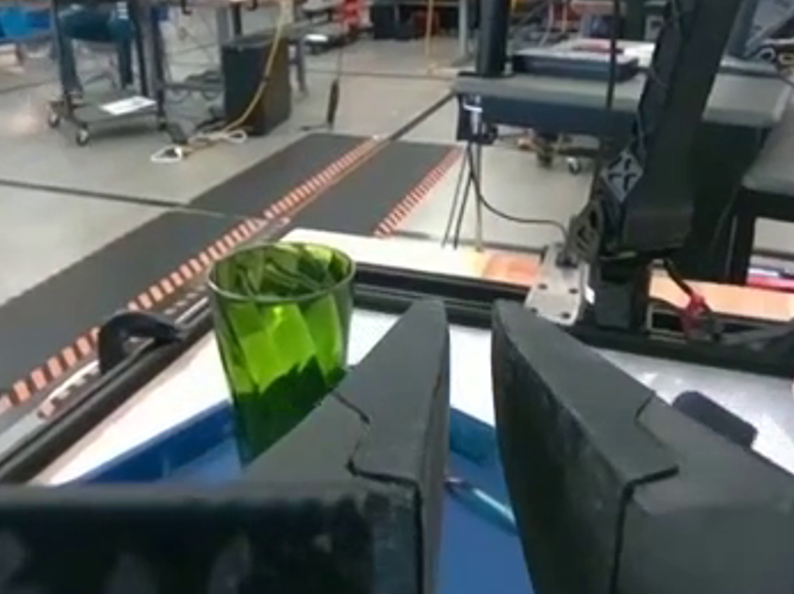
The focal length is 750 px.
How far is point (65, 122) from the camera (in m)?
4.887
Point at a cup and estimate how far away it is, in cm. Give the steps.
Position in the image: (310, 276)
Edge pixels: (222, 357), (347, 343)
Apparent size = sqrt((347 - 222)**2 + (357 - 343)**2) = 126 px
Physical size ~ 8.0 cm
Depth = focal length * physical size / apparent size = 750 * 8.0 / 126 = 47.6 cm
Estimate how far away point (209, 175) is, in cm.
389.7
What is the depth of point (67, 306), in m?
2.574
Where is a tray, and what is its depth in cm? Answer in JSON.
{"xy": [189, 455], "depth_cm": 57.8}
